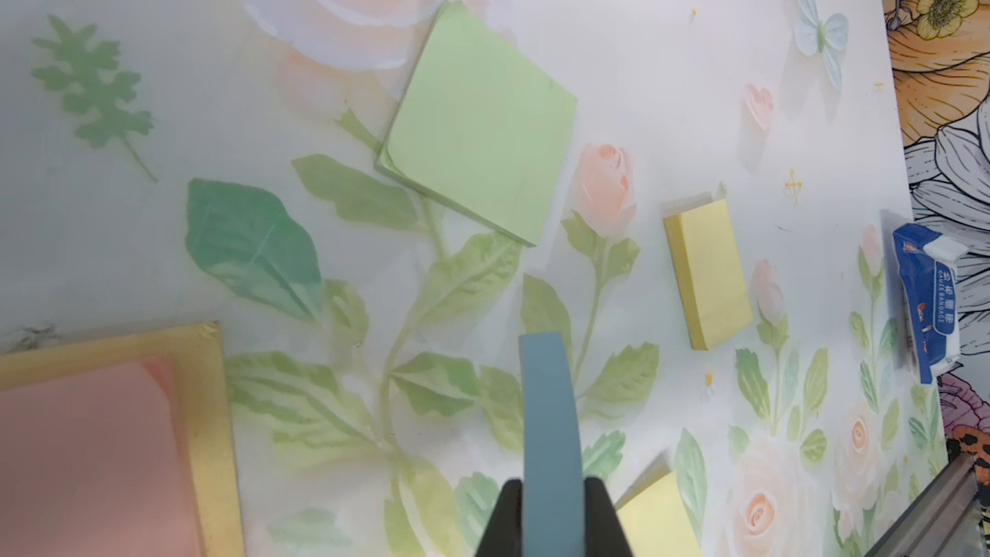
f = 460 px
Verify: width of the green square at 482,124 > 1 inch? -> yes
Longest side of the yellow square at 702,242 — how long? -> End to end, the yellow square at 702,242 spans about 3.1 inches.
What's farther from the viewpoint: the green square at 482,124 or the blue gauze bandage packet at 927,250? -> Of the green square at 482,124 and the blue gauze bandage packet at 927,250, the one sitting further away is the blue gauze bandage packet.
